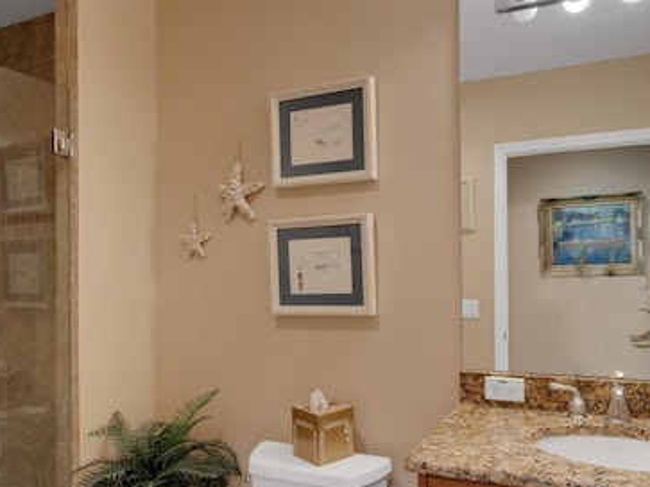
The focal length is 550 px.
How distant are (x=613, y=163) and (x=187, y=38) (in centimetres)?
169

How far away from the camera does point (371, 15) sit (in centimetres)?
193

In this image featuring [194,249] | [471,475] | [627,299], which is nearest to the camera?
[471,475]

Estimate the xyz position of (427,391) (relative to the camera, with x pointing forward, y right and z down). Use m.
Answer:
(1.77, 0.34, 0.49)

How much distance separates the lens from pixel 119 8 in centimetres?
224

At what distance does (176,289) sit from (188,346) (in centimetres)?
24

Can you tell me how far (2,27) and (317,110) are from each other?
1.81 meters

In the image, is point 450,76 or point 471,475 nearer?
point 471,475

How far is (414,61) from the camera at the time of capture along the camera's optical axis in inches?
73.0

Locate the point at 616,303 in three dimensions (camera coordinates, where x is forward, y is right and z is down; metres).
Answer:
(1.55, 0.85, 0.18)

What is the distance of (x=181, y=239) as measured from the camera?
2264mm

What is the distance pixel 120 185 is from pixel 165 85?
48 cm

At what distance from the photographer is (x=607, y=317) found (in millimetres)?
1557

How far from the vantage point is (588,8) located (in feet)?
5.30

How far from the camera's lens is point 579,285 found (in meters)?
1.59

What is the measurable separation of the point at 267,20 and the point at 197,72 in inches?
14.3

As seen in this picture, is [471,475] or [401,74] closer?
[471,475]

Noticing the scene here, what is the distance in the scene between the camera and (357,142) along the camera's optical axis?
6.25ft

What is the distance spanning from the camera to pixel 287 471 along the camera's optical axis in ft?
5.52

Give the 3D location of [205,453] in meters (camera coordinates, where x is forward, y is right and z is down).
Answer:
(2.11, -0.46, 0.82)

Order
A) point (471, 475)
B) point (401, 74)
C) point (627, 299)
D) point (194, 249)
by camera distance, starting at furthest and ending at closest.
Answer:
point (194, 249) > point (401, 74) > point (627, 299) > point (471, 475)

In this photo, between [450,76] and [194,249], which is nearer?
[450,76]

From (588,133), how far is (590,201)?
0.65ft
